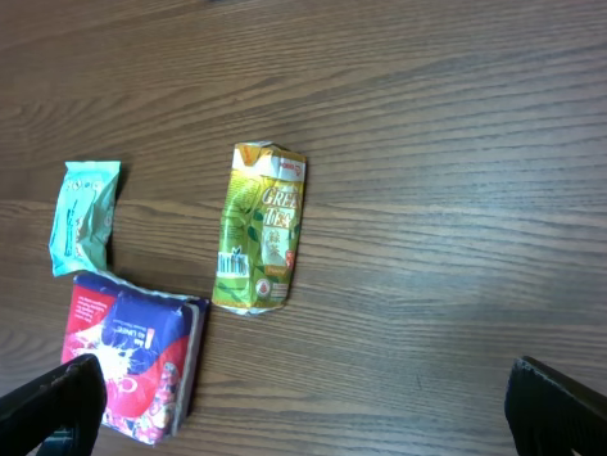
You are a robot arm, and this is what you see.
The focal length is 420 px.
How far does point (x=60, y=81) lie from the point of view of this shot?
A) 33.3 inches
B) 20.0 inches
B) 20.0 inches
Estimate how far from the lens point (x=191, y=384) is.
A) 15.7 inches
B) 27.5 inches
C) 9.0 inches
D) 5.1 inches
A) 15.7 inches
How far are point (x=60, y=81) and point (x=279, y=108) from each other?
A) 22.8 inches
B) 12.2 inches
B) 12.2 inches
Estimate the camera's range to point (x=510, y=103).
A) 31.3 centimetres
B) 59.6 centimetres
A) 31.3 centimetres
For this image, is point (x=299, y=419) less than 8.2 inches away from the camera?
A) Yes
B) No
B) No
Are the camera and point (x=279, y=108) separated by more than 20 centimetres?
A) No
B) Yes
B) Yes
